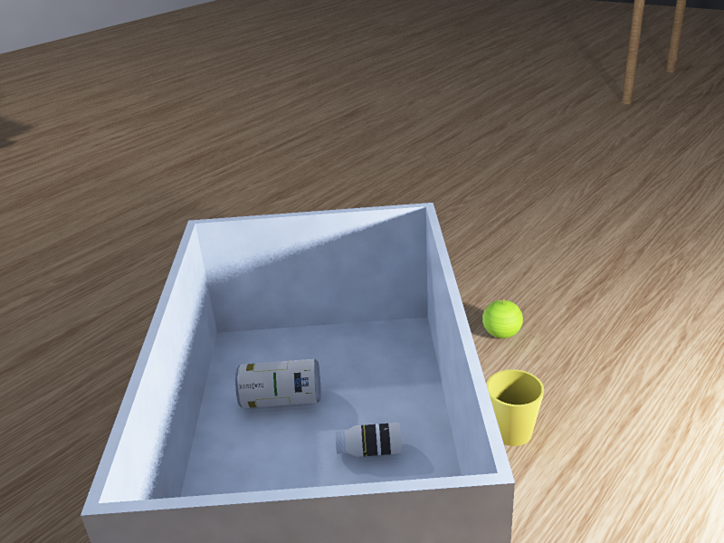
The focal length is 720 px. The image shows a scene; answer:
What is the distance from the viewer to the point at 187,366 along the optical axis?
3.439 ft

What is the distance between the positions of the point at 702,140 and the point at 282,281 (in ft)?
4.213

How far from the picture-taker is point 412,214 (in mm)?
1174

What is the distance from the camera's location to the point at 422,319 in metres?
1.272

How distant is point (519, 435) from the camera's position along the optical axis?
989 mm

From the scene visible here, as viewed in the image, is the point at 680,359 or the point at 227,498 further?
the point at 680,359

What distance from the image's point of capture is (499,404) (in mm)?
962

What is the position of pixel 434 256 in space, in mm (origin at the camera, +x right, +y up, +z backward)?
(110, 23, -1087)

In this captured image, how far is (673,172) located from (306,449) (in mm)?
1207

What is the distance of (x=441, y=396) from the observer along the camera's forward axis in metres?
1.096

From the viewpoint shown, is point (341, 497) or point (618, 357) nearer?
point (341, 497)

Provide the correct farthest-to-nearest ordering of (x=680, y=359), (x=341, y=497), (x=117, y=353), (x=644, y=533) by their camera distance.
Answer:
(x=117, y=353) → (x=680, y=359) → (x=644, y=533) → (x=341, y=497)

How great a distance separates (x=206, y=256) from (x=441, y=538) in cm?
66.4

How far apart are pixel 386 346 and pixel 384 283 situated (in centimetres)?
10.8

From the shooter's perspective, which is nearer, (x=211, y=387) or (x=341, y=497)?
(x=341, y=497)

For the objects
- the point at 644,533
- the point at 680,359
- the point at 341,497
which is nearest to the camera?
the point at 341,497

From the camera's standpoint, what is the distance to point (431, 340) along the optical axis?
3.997ft

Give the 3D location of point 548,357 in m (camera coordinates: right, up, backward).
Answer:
(0.302, -0.140, -1.165)

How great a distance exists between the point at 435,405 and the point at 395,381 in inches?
3.33

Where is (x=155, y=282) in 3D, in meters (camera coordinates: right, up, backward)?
(-0.414, -0.023, -1.445)

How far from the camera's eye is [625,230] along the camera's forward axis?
1511 mm

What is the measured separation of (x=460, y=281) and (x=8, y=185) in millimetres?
1285

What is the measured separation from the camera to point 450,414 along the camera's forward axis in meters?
1.038
